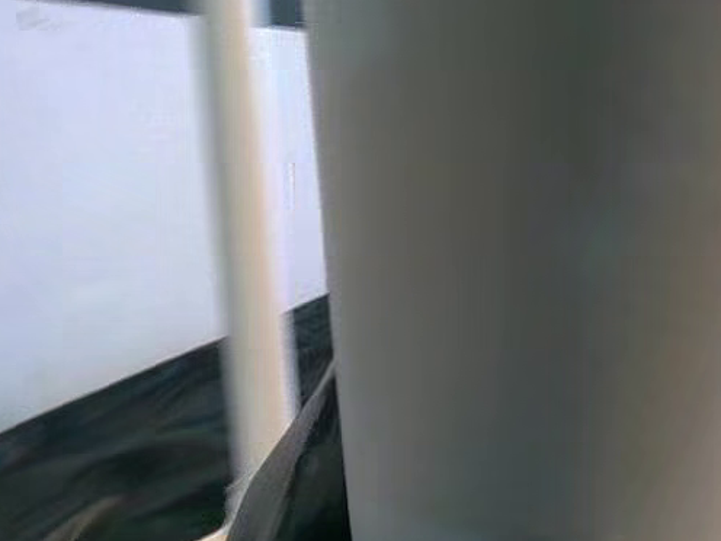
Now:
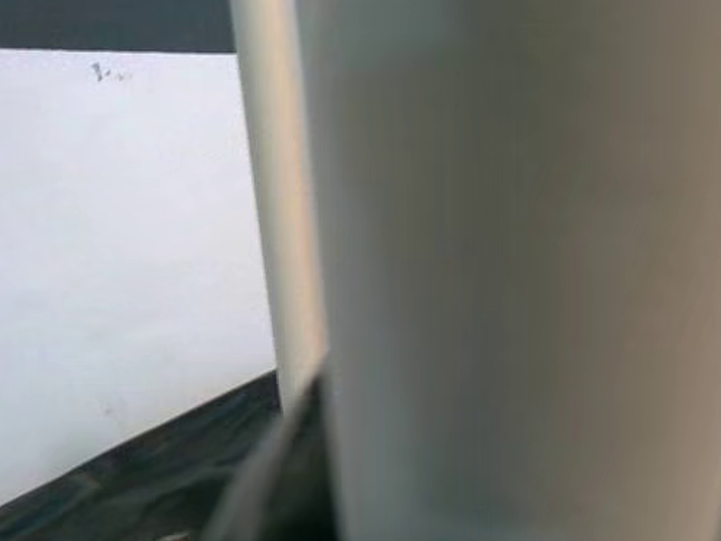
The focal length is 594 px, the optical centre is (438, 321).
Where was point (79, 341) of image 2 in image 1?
[7, 301]
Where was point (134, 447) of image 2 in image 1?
[63, 414]
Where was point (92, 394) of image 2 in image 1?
[20, 358]
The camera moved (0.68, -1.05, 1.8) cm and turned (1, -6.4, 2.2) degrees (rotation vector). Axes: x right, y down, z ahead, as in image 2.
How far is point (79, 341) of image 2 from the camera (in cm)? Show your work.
Same point in image 1: (7, 301)
Lens distortion: small
Without the rotation = (7, 301) rotated by (-1, 6.4, -2.2) degrees = (101, 327)
Shift in x = 101 − 79 = 22 px
Pixels from centre = 101 − 438 = -337 px
Depth = (focal length × move right − pixels from centre × move ahead) / shift = (594 × 0.68 − (-337) × 1.8) / 22 = (403.92 − (-606.6)) / 22 = 1010.52 / 22 = 45.9 cm
